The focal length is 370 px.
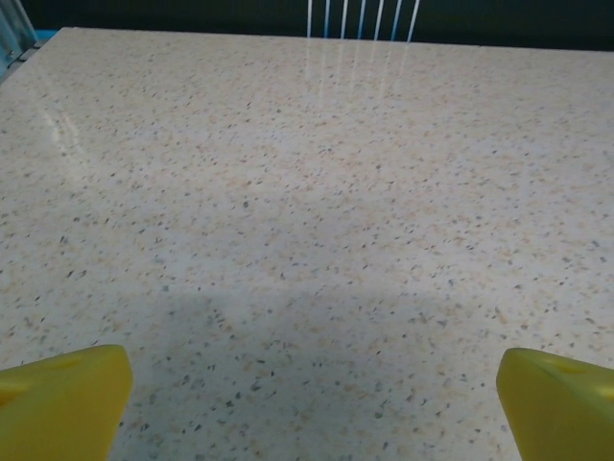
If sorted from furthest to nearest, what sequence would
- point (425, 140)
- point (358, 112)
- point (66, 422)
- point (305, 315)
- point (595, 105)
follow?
1. point (595, 105)
2. point (358, 112)
3. point (425, 140)
4. point (305, 315)
5. point (66, 422)

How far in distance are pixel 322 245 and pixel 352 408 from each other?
8.8 cm

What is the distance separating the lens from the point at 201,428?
150mm

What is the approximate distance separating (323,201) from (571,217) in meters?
0.157

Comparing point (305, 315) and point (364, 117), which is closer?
point (305, 315)

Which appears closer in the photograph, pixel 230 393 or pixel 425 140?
pixel 230 393

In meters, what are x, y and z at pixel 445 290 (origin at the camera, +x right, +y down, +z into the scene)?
(0.073, 0.032, 0.197)

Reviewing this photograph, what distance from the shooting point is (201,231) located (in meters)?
0.217

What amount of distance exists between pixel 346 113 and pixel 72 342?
0.240 meters

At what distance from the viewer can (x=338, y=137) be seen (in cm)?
28.0

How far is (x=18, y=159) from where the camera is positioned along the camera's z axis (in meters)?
0.252

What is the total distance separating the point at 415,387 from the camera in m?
0.164

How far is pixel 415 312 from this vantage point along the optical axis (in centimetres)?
18.8

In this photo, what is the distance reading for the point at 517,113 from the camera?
1.018 feet

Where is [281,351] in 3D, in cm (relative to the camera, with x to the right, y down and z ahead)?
(-1.2, 5.6, 17.2)

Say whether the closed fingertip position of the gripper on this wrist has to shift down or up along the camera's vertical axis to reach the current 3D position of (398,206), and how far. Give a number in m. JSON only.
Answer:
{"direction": "up", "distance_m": 0.049}

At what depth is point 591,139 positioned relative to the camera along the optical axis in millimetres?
291

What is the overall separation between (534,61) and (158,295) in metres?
0.413

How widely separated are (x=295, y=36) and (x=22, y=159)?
29.4cm

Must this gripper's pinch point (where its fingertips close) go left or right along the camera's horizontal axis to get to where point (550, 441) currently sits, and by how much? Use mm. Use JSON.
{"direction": "right", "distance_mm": 48}

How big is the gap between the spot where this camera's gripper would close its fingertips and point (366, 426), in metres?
0.080

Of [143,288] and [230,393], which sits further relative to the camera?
[143,288]

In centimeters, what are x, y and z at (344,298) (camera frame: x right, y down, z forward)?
(1.9, 3.5, 19.2)

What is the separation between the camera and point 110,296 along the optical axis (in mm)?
187

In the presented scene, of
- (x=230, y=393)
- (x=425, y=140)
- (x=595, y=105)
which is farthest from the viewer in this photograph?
(x=595, y=105)

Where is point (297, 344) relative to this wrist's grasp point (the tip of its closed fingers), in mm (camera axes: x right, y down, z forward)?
(-6, 19, 82)

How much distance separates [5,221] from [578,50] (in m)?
0.565
